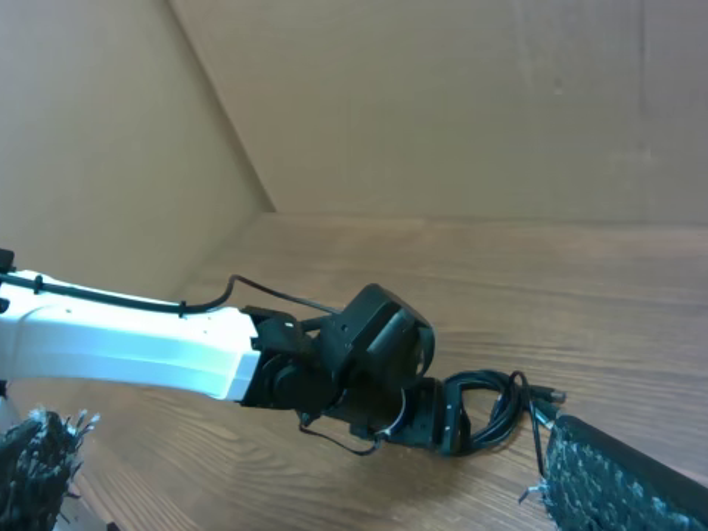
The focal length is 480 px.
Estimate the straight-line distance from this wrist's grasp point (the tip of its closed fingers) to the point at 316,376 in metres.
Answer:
0.298

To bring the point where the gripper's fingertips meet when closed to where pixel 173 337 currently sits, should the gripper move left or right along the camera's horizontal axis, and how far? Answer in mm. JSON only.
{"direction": "left", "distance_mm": 120}

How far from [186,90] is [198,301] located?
0.489 m

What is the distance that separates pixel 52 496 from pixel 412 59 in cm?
79.1

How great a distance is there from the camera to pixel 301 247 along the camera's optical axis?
106.0 cm

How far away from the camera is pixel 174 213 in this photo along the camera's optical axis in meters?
1.089

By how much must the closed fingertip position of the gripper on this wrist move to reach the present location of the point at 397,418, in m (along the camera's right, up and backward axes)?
(0.049, -0.113, -0.372)

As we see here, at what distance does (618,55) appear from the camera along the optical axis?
61.8 centimetres

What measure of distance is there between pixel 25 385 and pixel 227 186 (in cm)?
62.7

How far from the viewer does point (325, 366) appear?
39.7 centimetres

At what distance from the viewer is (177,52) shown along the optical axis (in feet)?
3.430

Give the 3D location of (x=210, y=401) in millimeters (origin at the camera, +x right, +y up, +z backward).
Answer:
(-238, -226, -775)

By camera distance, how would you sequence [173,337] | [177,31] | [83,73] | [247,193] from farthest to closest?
[247,193] → [177,31] → [83,73] → [173,337]

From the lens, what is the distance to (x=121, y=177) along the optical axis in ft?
3.221

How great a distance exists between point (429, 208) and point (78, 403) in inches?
31.33

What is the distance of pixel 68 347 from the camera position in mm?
300

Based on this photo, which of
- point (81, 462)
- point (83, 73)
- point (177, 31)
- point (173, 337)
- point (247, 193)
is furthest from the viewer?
point (247, 193)

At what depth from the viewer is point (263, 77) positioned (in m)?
0.965

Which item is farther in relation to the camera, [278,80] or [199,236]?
[199,236]

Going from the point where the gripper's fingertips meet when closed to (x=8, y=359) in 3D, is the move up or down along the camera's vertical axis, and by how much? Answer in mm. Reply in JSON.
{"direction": "down", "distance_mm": 25}

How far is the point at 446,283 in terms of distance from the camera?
793mm

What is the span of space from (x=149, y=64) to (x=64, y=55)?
0.583 ft

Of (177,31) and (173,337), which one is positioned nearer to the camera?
(173,337)

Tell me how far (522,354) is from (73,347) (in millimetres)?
527

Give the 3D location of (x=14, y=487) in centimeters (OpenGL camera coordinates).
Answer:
(-5.3, -3.4, -7.0)

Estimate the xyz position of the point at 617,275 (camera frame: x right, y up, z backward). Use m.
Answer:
(0.359, -0.013, -0.682)

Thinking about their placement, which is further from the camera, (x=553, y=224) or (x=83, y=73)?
(x=83, y=73)
